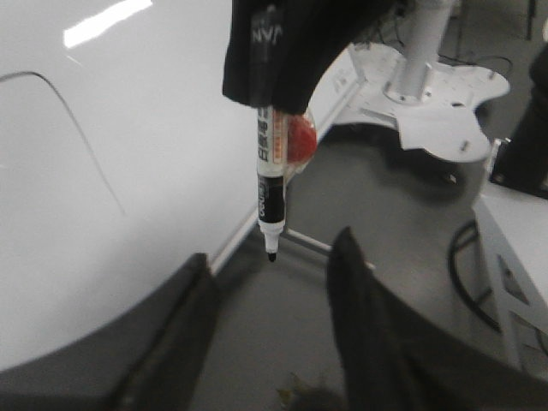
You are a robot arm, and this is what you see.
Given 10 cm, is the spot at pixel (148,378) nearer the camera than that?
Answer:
yes
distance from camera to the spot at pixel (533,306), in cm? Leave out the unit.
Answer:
44.9
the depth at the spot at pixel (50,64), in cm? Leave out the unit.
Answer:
35.8
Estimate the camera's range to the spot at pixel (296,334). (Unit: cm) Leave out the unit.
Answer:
118.9
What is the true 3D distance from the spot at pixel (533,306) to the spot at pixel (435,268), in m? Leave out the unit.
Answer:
1.010
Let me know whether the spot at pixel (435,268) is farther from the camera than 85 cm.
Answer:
yes
